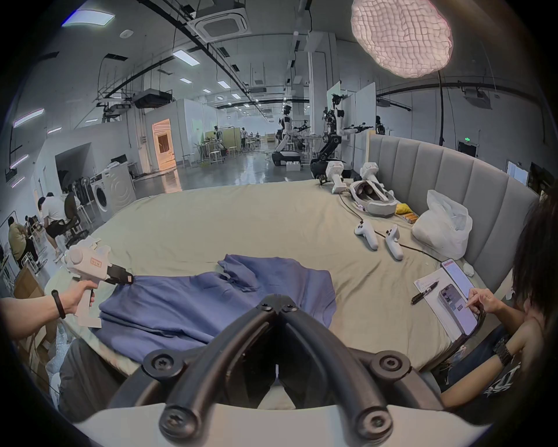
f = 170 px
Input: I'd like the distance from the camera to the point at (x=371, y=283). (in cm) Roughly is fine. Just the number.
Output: 36
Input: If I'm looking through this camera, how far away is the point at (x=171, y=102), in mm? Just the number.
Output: 4764
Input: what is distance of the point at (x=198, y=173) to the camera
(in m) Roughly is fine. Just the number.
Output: 4.34
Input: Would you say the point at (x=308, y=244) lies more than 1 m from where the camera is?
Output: no
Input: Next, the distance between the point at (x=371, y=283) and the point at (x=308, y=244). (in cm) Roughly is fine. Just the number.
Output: 23
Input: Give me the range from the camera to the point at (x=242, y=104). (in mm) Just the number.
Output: 5923
